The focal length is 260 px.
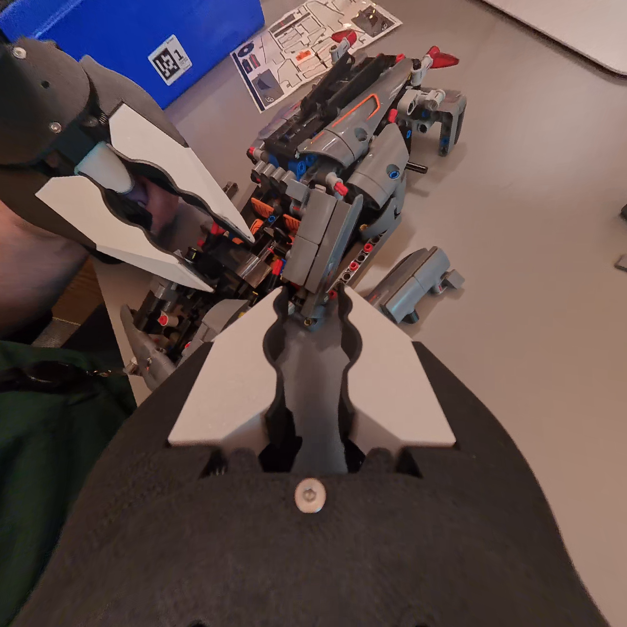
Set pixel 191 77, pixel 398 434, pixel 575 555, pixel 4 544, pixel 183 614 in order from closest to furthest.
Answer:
1. pixel 183 614
2. pixel 398 434
3. pixel 575 555
4. pixel 4 544
5. pixel 191 77

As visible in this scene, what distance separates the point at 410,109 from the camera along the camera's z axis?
166mm

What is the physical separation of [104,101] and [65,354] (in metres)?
0.203

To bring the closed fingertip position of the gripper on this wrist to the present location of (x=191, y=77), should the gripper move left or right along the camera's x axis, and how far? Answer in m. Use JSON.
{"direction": "left", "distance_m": 0.155}

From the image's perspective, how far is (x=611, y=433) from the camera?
0.117 m

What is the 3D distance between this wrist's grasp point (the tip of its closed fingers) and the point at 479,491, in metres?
0.116

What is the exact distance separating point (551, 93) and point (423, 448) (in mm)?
262

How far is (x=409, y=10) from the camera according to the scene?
0.261 m

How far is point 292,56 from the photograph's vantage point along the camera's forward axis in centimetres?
29.2

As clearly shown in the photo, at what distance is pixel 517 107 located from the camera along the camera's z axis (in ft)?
0.616

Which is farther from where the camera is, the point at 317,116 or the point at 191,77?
the point at 191,77

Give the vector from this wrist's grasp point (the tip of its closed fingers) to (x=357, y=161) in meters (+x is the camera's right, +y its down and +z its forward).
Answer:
(0.026, -0.075, 0.002)

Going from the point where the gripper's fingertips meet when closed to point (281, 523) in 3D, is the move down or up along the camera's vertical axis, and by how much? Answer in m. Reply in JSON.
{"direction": "down", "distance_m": 0.051}

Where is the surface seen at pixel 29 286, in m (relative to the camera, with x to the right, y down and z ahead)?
(-0.284, -0.027, 0.264)

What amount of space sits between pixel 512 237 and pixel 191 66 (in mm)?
411

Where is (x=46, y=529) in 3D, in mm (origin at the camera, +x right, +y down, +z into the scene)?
(-143, 116, 141)

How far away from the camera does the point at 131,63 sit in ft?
0.958

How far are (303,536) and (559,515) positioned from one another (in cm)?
13.7

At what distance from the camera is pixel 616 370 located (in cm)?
12.4

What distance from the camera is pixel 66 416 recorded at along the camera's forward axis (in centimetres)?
18.0

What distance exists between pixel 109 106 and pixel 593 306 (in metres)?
0.283

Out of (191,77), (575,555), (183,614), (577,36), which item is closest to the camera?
(183,614)

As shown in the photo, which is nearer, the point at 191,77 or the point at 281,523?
the point at 281,523

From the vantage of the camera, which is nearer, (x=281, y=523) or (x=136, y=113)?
(x=281, y=523)

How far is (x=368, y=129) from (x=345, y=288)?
98 mm

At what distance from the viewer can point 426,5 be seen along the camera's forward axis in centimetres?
25.5

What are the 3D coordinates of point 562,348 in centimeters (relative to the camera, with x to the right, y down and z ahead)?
(12.6, 1.8, 13.3)
